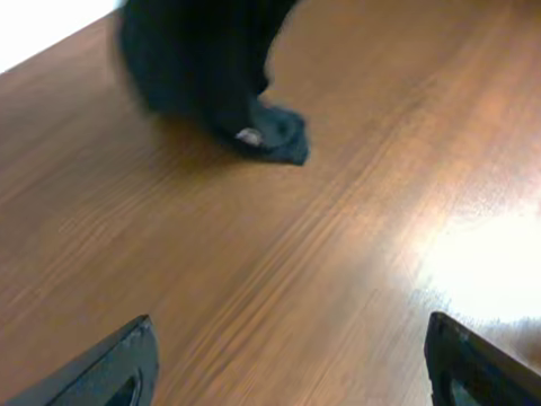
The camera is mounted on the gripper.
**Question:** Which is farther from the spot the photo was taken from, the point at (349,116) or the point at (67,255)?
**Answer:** The point at (349,116)

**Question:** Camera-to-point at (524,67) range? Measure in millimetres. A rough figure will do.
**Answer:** 541 millimetres

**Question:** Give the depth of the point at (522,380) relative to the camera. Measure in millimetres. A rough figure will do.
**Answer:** 58 millimetres

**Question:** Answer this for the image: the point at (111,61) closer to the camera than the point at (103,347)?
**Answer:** No

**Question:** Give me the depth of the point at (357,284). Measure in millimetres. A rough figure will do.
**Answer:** 356 millimetres

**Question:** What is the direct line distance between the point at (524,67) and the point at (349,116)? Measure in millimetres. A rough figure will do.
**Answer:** 323 millimetres

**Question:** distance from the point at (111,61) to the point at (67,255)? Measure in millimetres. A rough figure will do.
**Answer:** 256 millimetres

